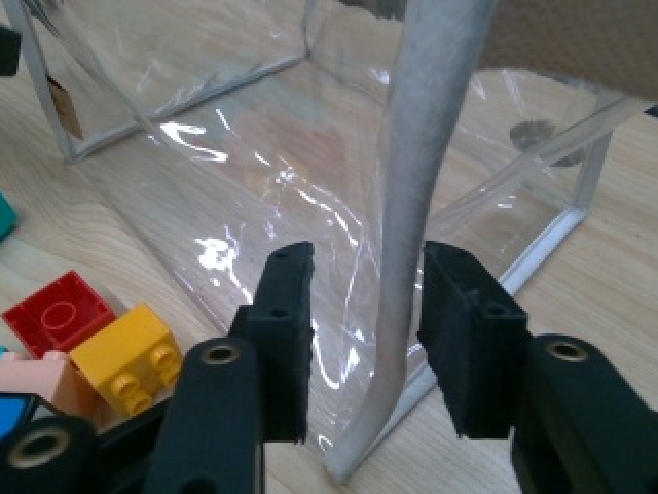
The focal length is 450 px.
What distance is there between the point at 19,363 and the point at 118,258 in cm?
7.8

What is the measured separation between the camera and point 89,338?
176mm

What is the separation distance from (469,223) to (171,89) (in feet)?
0.760

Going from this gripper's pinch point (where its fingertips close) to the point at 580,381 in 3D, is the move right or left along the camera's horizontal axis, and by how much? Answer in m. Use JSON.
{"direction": "right", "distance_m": 0.025}

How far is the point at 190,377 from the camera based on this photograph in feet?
0.213

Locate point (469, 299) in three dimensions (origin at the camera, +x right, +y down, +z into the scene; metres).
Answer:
(0.024, 0.009, 0.075)

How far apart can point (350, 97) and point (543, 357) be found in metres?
0.291

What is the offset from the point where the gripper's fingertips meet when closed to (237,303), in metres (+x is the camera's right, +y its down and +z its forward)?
(-0.052, 0.020, 0.098)

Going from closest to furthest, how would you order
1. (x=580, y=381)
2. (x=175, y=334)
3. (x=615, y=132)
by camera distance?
(x=580, y=381) → (x=175, y=334) → (x=615, y=132)

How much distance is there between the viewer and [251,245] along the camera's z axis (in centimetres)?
23.4

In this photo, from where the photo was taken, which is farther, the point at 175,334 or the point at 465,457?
the point at 175,334

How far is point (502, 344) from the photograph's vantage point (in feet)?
0.232

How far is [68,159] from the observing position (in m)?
0.273

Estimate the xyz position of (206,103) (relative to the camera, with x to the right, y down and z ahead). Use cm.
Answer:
(-8.7, -10.2, 31.7)

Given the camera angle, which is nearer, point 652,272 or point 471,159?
point 652,272

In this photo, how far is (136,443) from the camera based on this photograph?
0.206ft

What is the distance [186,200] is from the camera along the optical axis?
0.254 metres

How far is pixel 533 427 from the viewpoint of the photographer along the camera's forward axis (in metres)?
0.068

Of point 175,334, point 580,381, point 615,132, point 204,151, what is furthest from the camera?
point 615,132

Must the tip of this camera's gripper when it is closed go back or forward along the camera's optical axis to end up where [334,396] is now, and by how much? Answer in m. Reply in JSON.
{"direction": "forward", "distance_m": 0.072}

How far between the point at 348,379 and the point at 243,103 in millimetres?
216

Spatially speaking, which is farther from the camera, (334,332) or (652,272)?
(652,272)

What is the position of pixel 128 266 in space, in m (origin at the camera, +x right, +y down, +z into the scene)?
(-0.100, 0.010, 0.223)

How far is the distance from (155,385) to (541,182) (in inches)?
9.57

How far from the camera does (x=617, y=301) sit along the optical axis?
0.721ft

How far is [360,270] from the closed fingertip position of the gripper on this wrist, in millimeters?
113

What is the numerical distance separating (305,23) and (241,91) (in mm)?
123
